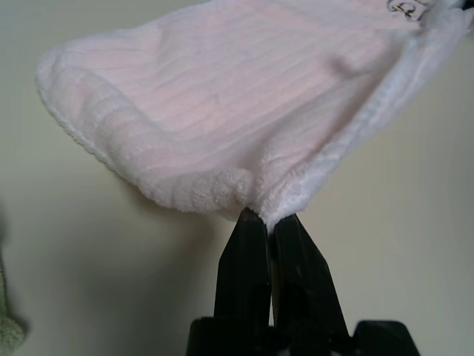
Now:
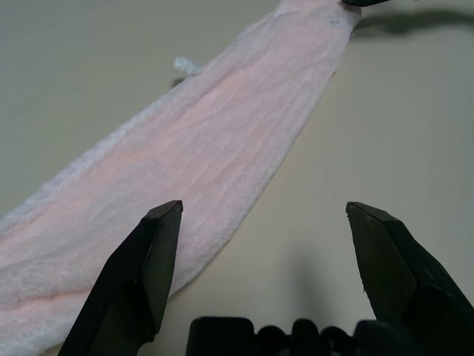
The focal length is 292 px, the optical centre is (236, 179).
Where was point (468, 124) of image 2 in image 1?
[469, 136]
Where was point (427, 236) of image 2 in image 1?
[407, 208]
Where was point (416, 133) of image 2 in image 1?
[429, 129]
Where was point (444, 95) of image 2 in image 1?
[462, 104]
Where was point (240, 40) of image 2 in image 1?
out of view
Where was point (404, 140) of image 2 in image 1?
[418, 132]
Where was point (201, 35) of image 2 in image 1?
out of view
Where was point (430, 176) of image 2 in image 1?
[426, 166]
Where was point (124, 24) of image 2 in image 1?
out of view
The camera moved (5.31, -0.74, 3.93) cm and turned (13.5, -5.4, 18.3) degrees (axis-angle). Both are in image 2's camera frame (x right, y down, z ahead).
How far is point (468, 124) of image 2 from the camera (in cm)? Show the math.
Same point in image 1: (469, 136)
Lens distortion: small
Without the rotation = (469, 136) rotated by (-13.5, 5.4, -18.3) degrees = (491, 125)
Shift in x = 491 - 468 = 23 px
Pixels from centre = 491 - 236 = 255 px
Depth = (focal length × move right - pixels from centre × move ahead) / shift = (292 × 5.31 - 255 × 3.93) / 23 = (1550.52 - 1002.15) / 23 = 548.37 / 23 = 23.8 cm
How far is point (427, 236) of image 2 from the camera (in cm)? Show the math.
Same point in image 1: (407, 208)
Lens distortion: small
Without the rotation = (407, 208) rotated by (-13.5, 5.4, -18.3) degrees = (464, 217)
Shift in x = 464 - 427 = 37 px
Pixels from centre = 464 - 236 = 228 px
Depth = (focal length × move right - pixels from centre × move ahead) / shift = (292 × 5.31 - 228 × 3.93) / 37 = (1550.52 - 896.04) / 37 = 654.48 / 37 = 17.7 cm
